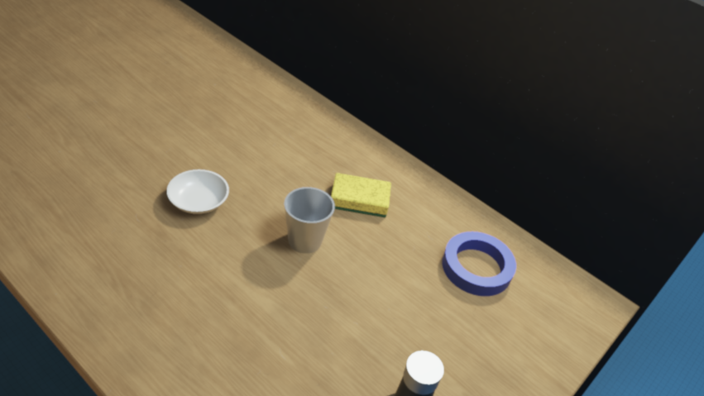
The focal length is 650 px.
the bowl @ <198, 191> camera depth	41.4 inches.
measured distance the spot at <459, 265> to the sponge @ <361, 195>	7.8 inches.
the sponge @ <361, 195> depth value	41.9 inches.
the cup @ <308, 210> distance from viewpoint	39.6 inches.
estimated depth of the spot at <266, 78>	51.6 inches.
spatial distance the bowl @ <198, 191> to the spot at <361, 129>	13.6 inches.
